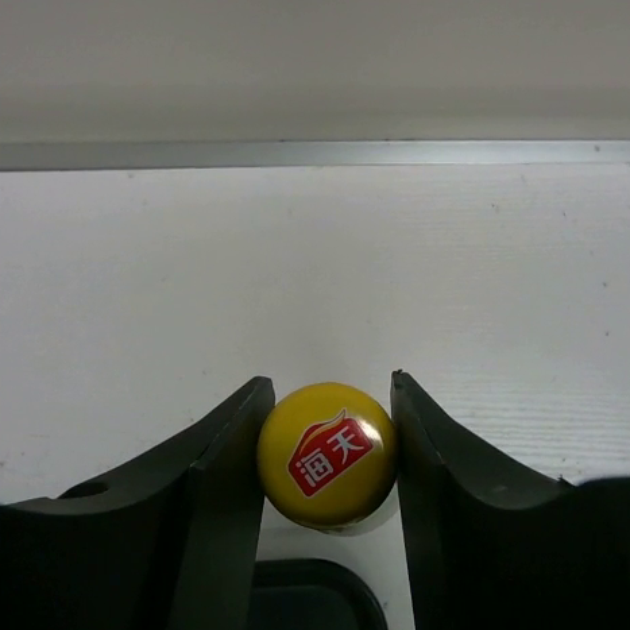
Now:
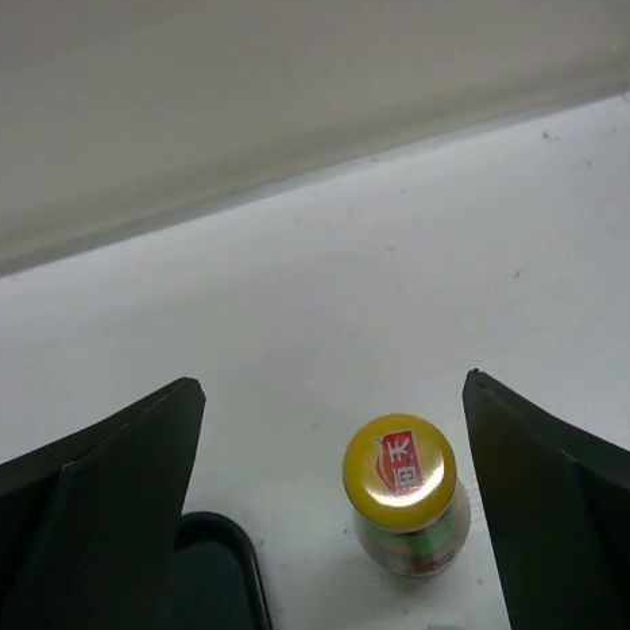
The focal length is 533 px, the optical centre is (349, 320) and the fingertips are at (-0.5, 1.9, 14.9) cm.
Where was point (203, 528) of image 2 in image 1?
[321, 575]
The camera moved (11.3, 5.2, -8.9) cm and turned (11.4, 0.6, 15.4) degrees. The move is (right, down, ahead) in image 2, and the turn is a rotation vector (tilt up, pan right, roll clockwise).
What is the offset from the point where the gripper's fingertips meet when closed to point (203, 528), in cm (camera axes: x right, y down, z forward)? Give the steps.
Match in image 1: (321, 575)
Lens distortion: small
With the camera's turn undone = (321, 575) rotated by (-11.4, -0.6, -15.4) degrees = (405, 719)
Parallax in x = 405 − 203 = 202 px
Pixels from centre = 405 − 349 = 56 px
Depth = (focal length × move right − pixels from centre × move ahead) / parallax = (533 × 11.3 − 56 × (-8.9)) / 202 = (6022.9 − (-498.4)) / 202 = 6521.3 / 202 = 32.3 cm
Right of the camera = (x − centre x) × depth / focal length = (203 − 349) × 32.3 / 533 = -8.8 cm
Down from the camera = (y − centre y) × depth / focal length = (528 − 320) × 32.3 / 533 = 12.6 cm
Offset = (right, down, depth) − fingertips = (-8.8, 12.6, 32.3) − (-0.5, 1.9, 14.9) = (-8.3, 10.7, 17.4) cm
Would closing now pinch that exact spot? no
